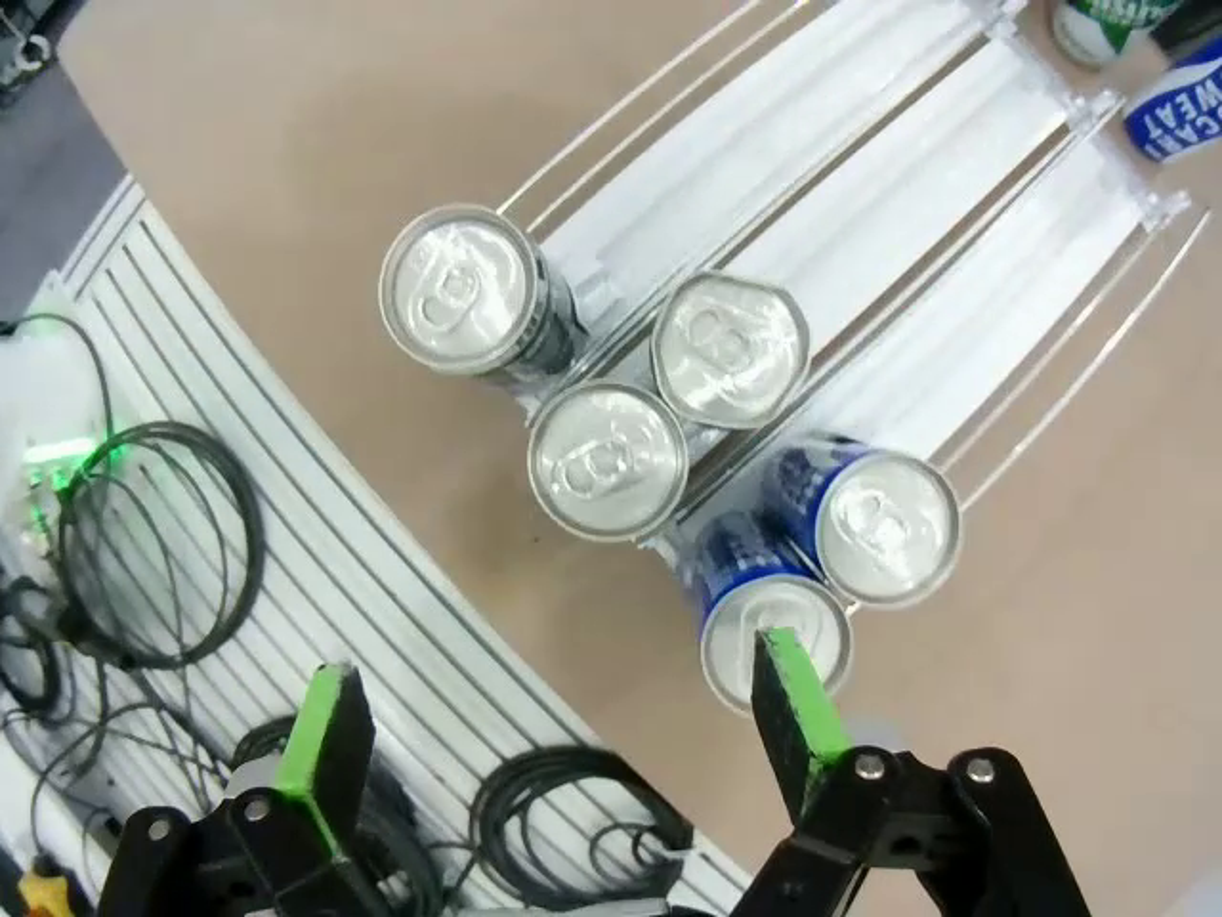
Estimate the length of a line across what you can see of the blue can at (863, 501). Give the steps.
Physical size ≈ 4.6 cm
Edge pixels: (838, 587), (879, 450)
Size in the image = √((879 − 838)² + (587 − 450)²) = 143 px
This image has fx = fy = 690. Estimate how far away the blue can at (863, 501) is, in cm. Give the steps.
Distance = focal length × physical size ÷ size in the image = 690 × 4.6 ÷ 143 = 22.2 cm
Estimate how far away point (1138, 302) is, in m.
0.33
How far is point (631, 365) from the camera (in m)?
0.34
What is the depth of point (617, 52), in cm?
33.8
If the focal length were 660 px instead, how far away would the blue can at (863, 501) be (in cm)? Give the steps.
Distance = focal length × physical size ÷ size in the image = 660 × 4.6 ÷ 143 = 21.2 cm
